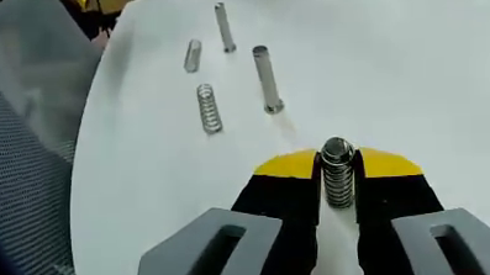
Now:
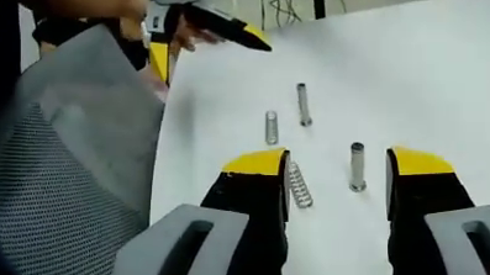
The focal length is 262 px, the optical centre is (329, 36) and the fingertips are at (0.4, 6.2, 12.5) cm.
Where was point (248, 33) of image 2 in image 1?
out of view
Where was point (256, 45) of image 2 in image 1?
out of view
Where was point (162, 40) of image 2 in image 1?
out of view
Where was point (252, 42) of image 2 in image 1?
out of view
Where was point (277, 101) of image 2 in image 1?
[209, 36]
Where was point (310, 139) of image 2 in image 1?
[231, 65]
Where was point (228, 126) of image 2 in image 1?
[157, 59]
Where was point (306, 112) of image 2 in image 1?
[229, 38]
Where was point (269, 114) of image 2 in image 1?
[193, 42]
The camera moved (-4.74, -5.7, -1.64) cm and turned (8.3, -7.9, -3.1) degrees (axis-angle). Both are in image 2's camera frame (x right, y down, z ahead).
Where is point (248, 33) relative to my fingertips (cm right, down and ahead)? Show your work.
Match in image 1: out of view, so can't triangulate
Estimated depth ~ 34.3 cm
Right of the camera ~ -11.0 cm
Down from the camera ~ -0.4 cm
From the fingertips = (right, down, depth) - fingertips = (-11.0, -0.4, 34.3) - (0.4, 6.2, 12.5) = (-11.4, -6.6, 21.8) cm
Between the fingers? no
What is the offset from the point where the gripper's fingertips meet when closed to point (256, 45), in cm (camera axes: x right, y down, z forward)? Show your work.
Match in image 1: out of view, so can't triangulate
Estimated depth ~ 34.9 cm
Right of the camera ~ -10.1 cm
Down from the camera ~ 1.1 cm
From the fingertips = (right, down, depth) - fingertips = (-10.1, 1.1, 34.9) - (0.4, 6.2, 12.5) = (-10.5, -5.1, 22.4) cm
Between the fingers? no
